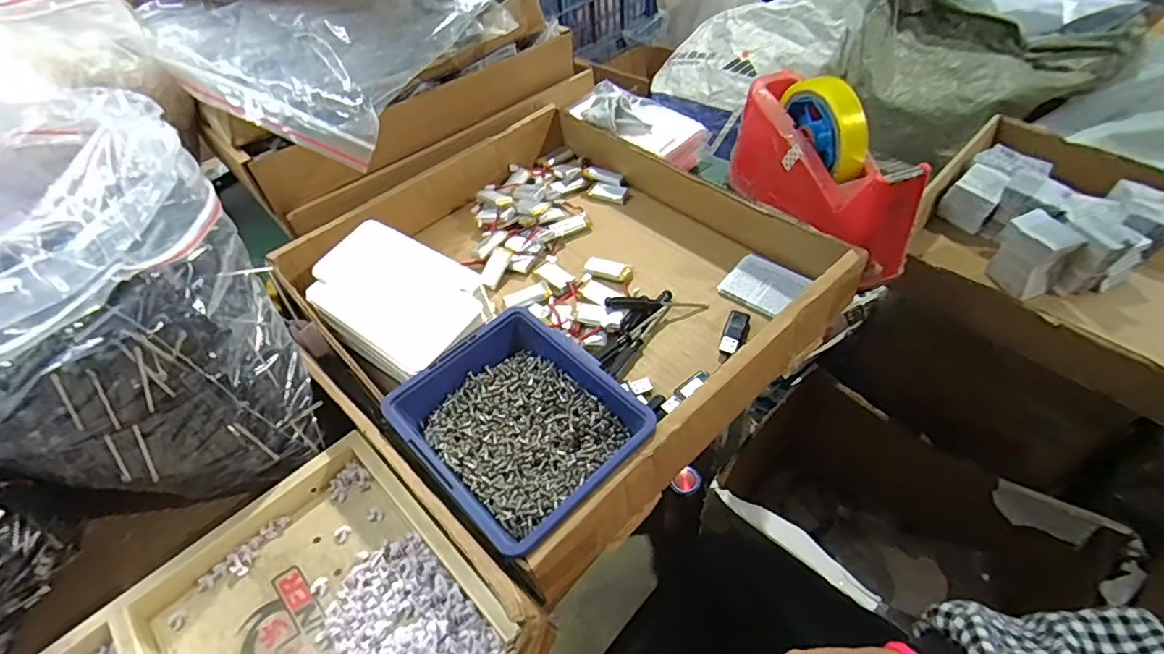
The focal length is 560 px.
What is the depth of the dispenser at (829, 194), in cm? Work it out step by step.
Edge pixels: (744, 104), (911, 235)
Real size ≈ 18.3 cm
Size in the image = √((911 − 744)² + (235 − 104)²) = 212 px
Depth = focal length × real size ÷ size in the image = 560 × 18.3 ÷ 212 = 48.3 cm
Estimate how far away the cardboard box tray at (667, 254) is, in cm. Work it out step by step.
Edge pixels: (515, 570), (856, 287)
Real size ≈ 38.3 cm
Size in the image = √((856 − 515)² + (570 − 287)²) = 443 px
Depth = focal length × real size ÷ size in the image = 560 × 38.3 ÷ 443 = 48.4 cm
